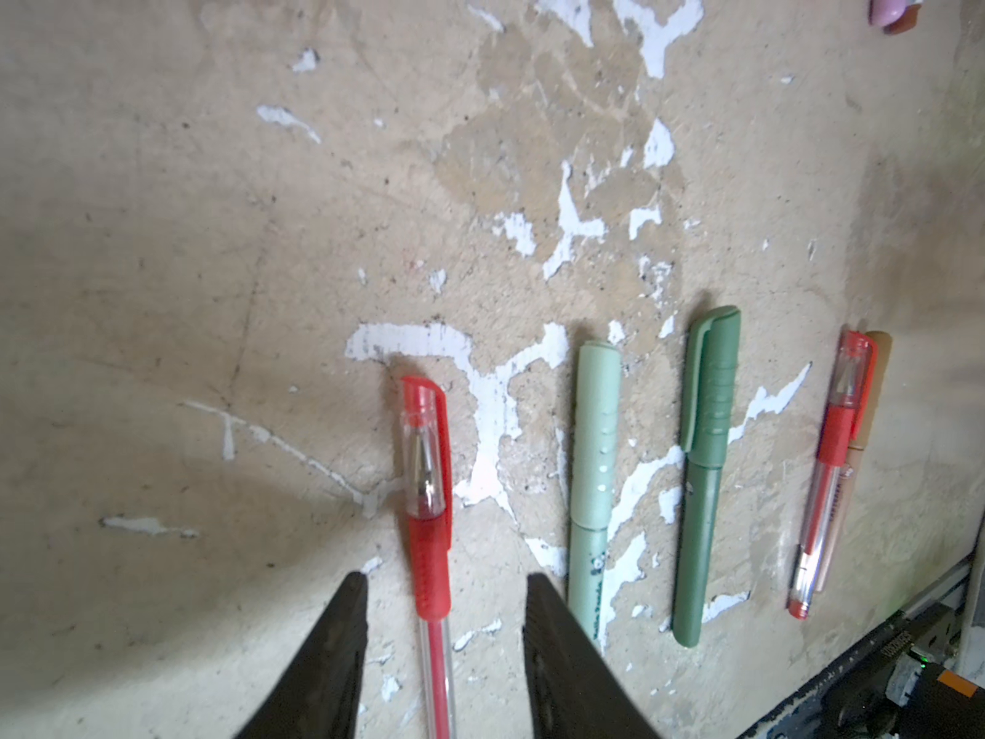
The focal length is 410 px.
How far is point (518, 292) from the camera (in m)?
0.124
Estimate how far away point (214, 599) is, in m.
0.099
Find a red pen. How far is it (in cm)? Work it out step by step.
Location: (856, 350)
Edges: (803, 619), (861, 333)
Apparent size = √((861 - 803)² + (619 - 333)²) = 292 px
Physical size ≈ 14.8 cm
Depth = focal length · physical size / apparent size = 410 · 14.8 / 292 = 20.8 cm
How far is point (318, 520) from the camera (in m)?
0.107
